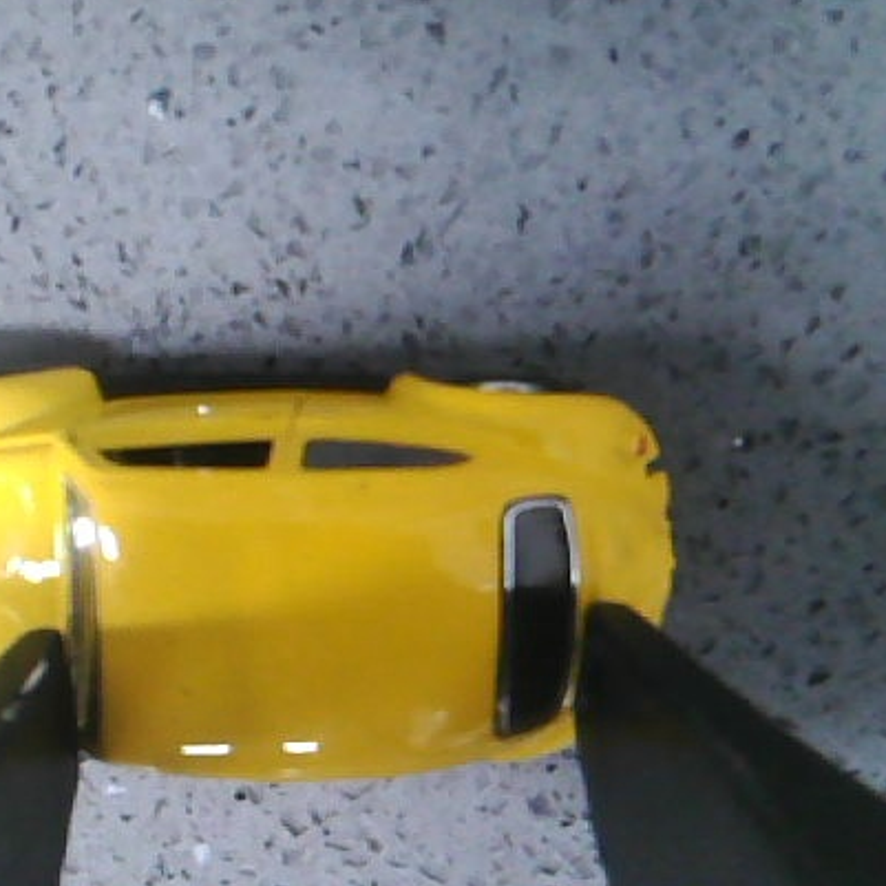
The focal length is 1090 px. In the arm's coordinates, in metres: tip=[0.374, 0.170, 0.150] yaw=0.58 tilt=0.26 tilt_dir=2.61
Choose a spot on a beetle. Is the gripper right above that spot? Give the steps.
Beetle: pixel (283, 564)
Going straight down, the gripper lands at: (345, 701)
Error right in the picture ≈ -0.006 m
Error up in the picture ≈ 0.017 m
Picture right, in the arm's axes = (cos(yaw), sin(yaw)) = (cos(0.58), sin(0.58)) = (0.836, 0.548)
Picture up, in the arm's axes = (-sin(yaw), cos(yaw)) = (-0.548, 0.836)
Move = error right × picture right + error up × picture up = -0.006 × (0.836, 0.548) + 0.017 × (-0.548, 0.836) = (-0.014, 0.011) m
Goal = tip + move = (0.374, 0.170) + (-0.014, 0.011) = (0.360, 0.181) m
Distance to move = √((-0.014)² + 0.011²) = 0.018 m
Lined up (within 0.02 m)? 0.018 < 0.02, so yes
